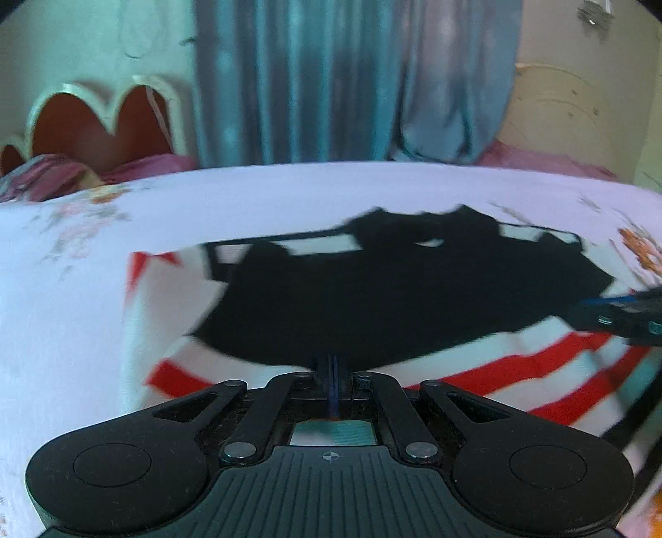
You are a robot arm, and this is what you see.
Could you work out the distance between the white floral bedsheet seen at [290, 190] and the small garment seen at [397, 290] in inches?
~7.6 inches
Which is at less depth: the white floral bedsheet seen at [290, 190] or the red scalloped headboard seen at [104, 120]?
The white floral bedsheet
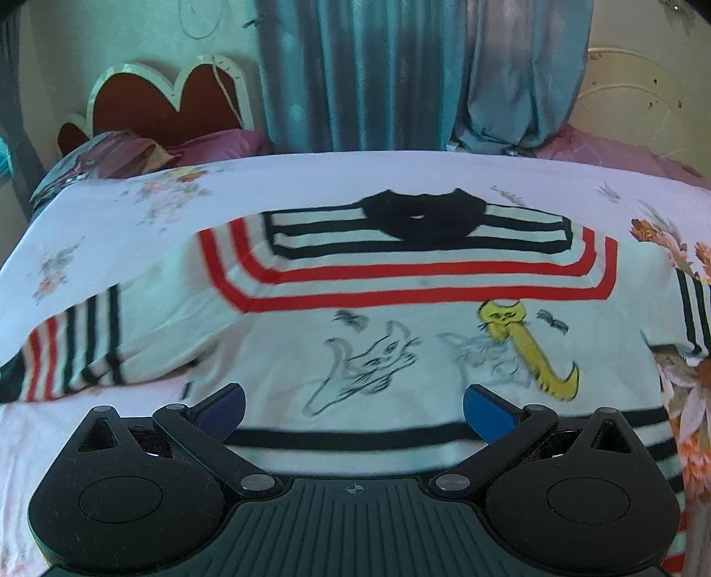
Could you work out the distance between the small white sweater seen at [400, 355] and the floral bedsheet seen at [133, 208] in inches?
~19.8 inches
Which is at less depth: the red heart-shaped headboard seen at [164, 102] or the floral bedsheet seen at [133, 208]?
The floral bedsheet
